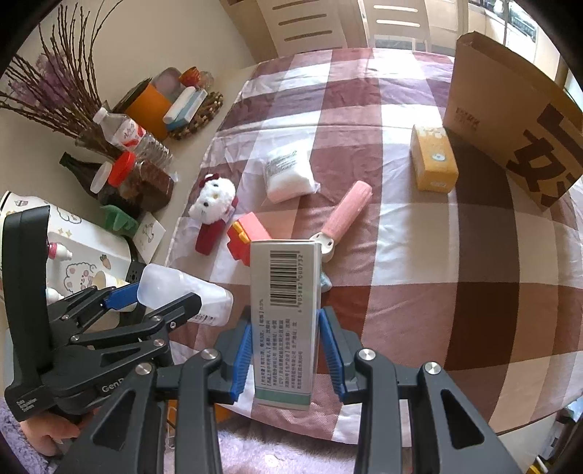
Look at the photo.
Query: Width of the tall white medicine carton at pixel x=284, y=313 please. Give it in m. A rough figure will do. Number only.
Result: 0.03
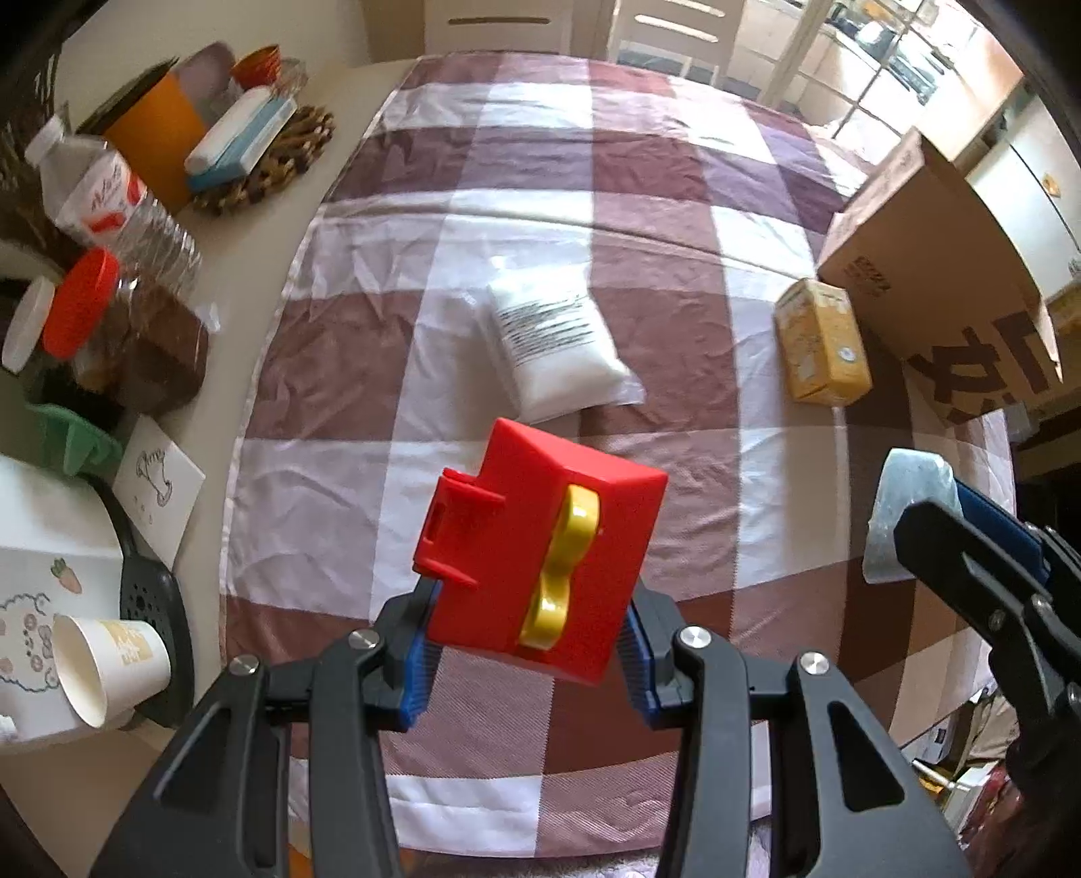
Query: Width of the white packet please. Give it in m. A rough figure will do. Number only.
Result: 0.06
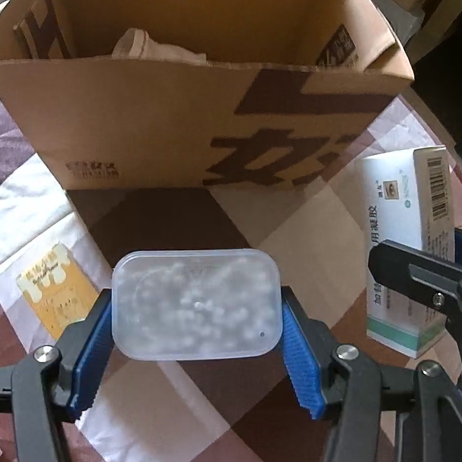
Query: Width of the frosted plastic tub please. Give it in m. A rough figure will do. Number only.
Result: 0.04
